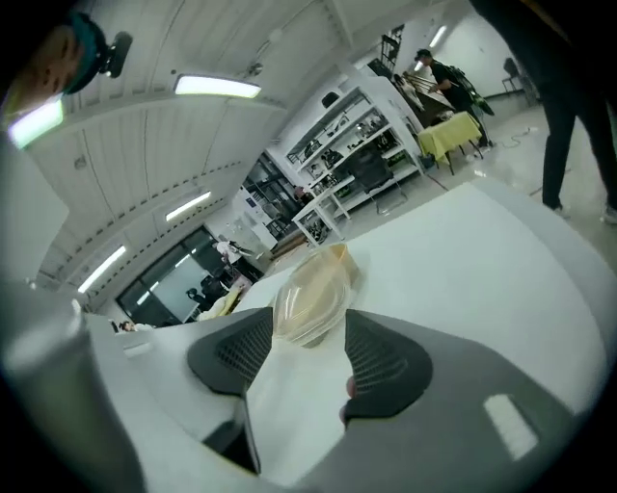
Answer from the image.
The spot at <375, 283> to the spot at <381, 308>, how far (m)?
0.04

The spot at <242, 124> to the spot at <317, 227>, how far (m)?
2.80

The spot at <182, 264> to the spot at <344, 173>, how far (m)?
5.53

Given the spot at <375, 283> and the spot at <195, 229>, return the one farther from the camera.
spot at <195, 229>

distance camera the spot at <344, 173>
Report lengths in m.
3.67

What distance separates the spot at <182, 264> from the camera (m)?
3.72

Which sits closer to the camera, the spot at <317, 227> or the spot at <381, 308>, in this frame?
spot at <381, 308>

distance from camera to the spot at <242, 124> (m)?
2.35

